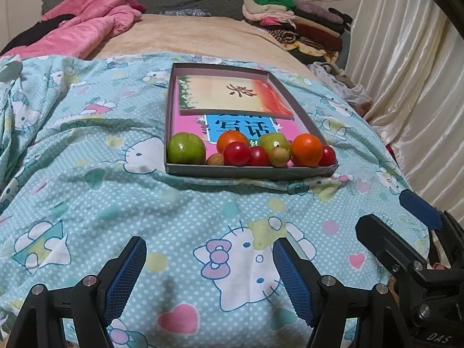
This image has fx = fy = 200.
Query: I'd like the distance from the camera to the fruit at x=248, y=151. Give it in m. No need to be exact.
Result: Roughly 0.20 m from the viewpoint.
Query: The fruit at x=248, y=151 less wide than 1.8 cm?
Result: no
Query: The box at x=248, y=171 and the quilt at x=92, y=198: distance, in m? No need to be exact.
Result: approx 0.17 m
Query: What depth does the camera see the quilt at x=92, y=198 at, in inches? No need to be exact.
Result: Roughly 7 in.
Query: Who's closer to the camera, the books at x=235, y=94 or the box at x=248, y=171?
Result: The box, it seems.
